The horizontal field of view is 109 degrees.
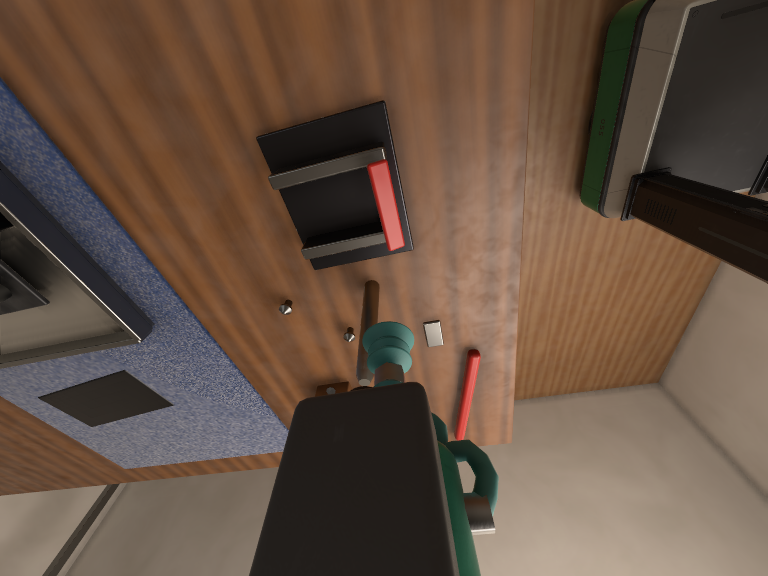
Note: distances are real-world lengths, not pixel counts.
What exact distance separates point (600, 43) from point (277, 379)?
128.6 centimetres

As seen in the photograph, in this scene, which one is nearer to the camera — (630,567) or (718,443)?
(630,567)

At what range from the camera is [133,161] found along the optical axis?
331 millimetres

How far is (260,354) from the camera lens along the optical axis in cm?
52.3

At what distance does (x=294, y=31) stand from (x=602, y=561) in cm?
199.8

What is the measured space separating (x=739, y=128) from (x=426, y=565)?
1.251m

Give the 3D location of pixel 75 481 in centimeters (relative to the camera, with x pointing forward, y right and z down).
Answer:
(86.3, -96.1, 60.3)

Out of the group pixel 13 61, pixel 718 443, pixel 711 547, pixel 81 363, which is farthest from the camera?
pixel 718 443

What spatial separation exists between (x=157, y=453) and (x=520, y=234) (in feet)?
3.320

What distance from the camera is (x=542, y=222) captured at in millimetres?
1145

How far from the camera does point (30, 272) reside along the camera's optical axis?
1.323ft

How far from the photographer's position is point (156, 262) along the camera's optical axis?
0.410m

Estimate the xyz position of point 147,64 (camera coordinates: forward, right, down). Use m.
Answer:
(0.279, -0.238, -0.225)

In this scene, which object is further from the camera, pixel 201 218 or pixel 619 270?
pixel 619 270

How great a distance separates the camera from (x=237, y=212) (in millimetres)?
366

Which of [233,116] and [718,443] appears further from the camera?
[718,443]

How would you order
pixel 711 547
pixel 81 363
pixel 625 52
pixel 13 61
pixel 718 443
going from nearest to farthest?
pixel 13 61
pixel 81 363
pixel 625 52
pixel 711 547
pixel 718 443

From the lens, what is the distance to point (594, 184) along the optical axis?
939 millimetres

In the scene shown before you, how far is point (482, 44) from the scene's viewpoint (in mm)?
268

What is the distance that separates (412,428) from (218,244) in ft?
1.393

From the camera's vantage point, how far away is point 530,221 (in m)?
1.143

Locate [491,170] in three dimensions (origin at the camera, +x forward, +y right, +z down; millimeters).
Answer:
(333, 129, -141)

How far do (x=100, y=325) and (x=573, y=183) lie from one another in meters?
1.413
